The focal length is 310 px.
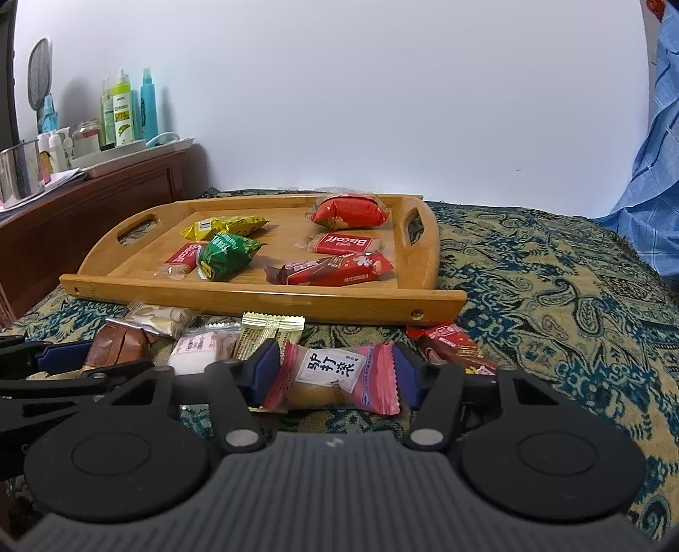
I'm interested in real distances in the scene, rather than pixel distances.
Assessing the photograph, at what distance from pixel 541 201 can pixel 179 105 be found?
2.695 feet

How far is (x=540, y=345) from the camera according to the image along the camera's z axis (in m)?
0.177

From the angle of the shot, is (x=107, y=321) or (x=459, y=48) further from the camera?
(x=459, y=48)

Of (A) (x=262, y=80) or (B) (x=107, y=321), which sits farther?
(A) (x=262, y=80)

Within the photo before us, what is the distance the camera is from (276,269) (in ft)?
0.773

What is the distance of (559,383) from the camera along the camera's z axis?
148 millimetres

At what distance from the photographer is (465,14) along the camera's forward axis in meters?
0.399

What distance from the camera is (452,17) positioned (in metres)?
0.410

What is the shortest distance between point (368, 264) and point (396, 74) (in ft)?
1.461

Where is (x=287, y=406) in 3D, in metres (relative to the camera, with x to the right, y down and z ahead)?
(-0.023, 0.066, 0.142)

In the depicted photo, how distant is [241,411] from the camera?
6.6cm

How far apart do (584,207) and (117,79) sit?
1033mm

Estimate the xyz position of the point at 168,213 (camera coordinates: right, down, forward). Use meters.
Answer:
(-0.239, -0.081, 0.402)

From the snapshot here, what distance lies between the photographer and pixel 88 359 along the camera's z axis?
153 mm

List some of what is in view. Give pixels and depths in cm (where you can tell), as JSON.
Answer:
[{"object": "white wrapped cake", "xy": [200, 353], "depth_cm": 16.4}, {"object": "steel cup", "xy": [21, 174]}, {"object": "wooden tray", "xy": [263, 297], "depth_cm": 20.4}, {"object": "gold sachet", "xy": [267, 336]}, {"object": "red bar", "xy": [454, 348], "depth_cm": 16.4}, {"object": "pink wrapped cake", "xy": [335, 378], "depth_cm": 13.5}]

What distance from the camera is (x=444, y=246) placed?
0.322 meters

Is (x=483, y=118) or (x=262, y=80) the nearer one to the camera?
(x=483, y=118)

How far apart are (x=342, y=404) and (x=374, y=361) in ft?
0.113
